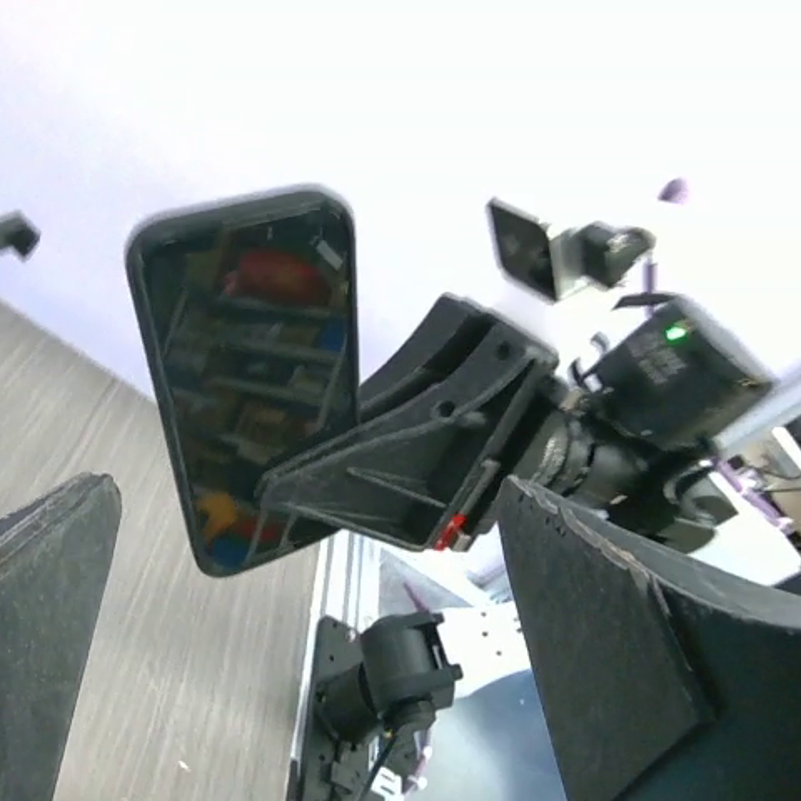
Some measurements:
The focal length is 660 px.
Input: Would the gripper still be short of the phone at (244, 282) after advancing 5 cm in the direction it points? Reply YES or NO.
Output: YES
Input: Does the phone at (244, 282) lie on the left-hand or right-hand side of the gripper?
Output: Left
